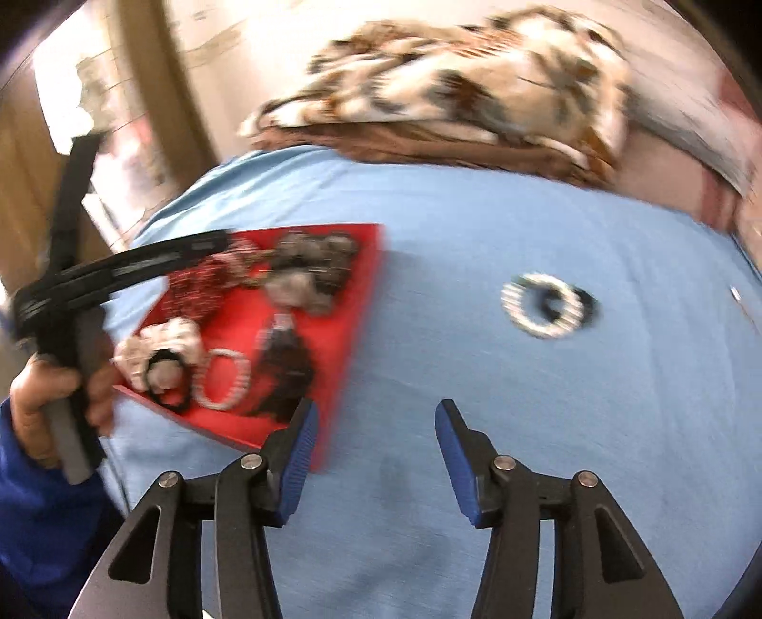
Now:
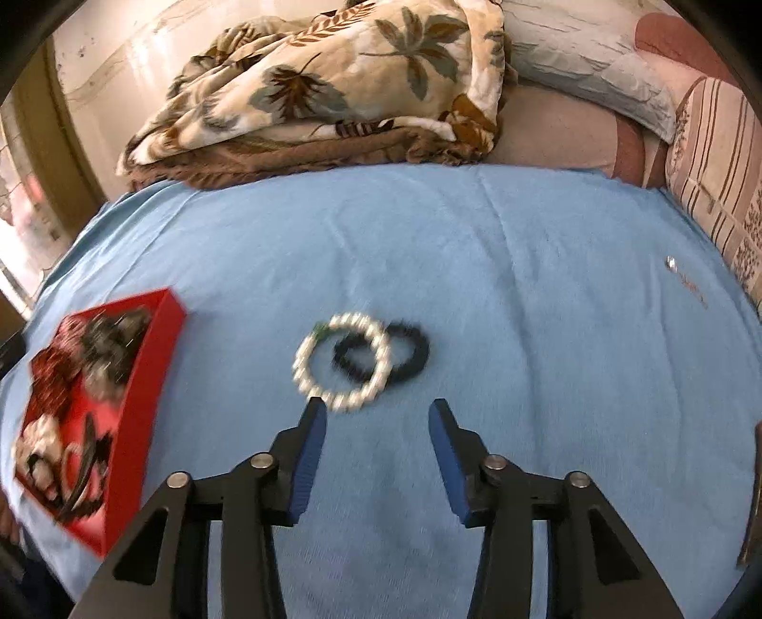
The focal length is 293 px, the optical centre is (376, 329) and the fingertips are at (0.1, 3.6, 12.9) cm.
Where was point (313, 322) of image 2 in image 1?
[509, 276]
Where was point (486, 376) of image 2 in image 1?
[628, 337]
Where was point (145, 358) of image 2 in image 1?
[368, 272]
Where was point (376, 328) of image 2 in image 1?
[567, 289]
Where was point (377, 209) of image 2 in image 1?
[538, 209]
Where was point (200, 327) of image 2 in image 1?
[406, 264]
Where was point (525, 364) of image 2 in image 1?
[647, 335]
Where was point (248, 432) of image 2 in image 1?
[472, 346]
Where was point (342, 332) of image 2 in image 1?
[540, 286]
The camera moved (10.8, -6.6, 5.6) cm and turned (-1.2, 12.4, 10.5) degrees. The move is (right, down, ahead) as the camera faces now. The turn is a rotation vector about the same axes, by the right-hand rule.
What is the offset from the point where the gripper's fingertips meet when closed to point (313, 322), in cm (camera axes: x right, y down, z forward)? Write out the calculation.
Match in image 1: (509, 276)
Lens distortion: too large to triangulate
Estimated depth ≈ 21.7 cm
Right of the camera = (x - centre x) * depth / focal length = (313 - 376) * 21.7 / 293 = -4.7 cm
Down from the camera = (y - centre y) * depth / focal length = (322 - 329) * 21.7 / 293 = -0.5 cm
From the fingertips = (right, down, depth) - fingertips = (-4.7, -0.5, 21.7) - (0.1, 3.6, 12.9) = (-4.8, -4.1, 8.8) cm
Between the fingers? no
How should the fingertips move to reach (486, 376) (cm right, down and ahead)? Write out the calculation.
Match in image 1: (628, 337)
Lens distortion: too large to triangulate
Estimated depth ≈ 17.6 cm
Right of the camera ≈ 7.0 cm
Down from the camera ≈ 3.1 cm
From the fingertips = (right, down, depth) - fingertips = (7.0, 3.1, 17.6) - (0.1, 3.6, 12.9) = (6.9, -0.5, 4.7) cm
Between the fingers? no
